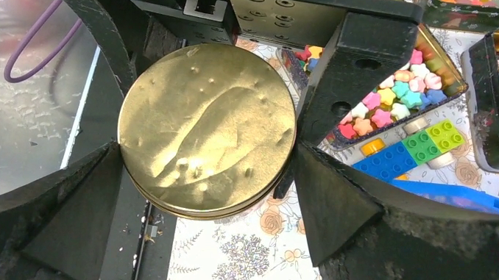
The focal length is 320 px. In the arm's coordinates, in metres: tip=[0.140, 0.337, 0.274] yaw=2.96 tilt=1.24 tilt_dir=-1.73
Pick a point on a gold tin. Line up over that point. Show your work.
Gold tin: pixel (208, 119)
Going straight down, the gripper lands at: (206, 147)
Gap right in the image ~ 0.002 m
Gap up in the image ~ 0.011 m
Image right, in the arm's axes = (cos(yaw), sin(yaw)) = (cos(2.96), sin(2.96)) = (-0.984, 0.181)
Image up, in the arm's axes = (-sin(yaw), cos(yaw)) = (-0.181, -0.984)
Move = gap right * image right + gap up * image up = 0.002 * (-0.984, 0.181) + 0.011 * (-0.181, -0.984) = (-0.004, -0.010) m
Goal = tip + move = (0.140, 0.337) + (-0.004, -0.010) = (0.136, 0.327) m
Distance to move = sqrt((-0.004)**2 + (-0.010)**2) = 0.011 m
Lined up already (within 0.02 m)? 0.011 < 0.02, so yes
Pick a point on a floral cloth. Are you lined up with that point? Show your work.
Floral cloth: pixel (247, 248)
Going straight down, the gripper lands at: (206, 147)
Gap right in the image ~ 0.027 m
Gap up in the image ~ -0.056 m
Image right, in the arm's axes = (cos(yaw), sin(yaw)) = (cos(2.96), sin(2.96)) = (-0.984, 0.181)
Image up, in the arm's axes = (-sin(yaw), cos(yaw)) = (-0.181, -0.984)
Move = gap right * image right + gap up * image up = 0.027 * (-0.984, 0.181) + (-0.056) * (-0.181, -0.984) = (-0.016, 0.060) m
Goal = tip + move = (0.140, 0.337) + (-0.016, 0.060) = (0.124, 0.397) m
Distance to move = sqrt((-0.016)**2 + 0.060**2) = 0.062 m
Lined up (within 0.02 m)? 0.062 >= 0.02, so no
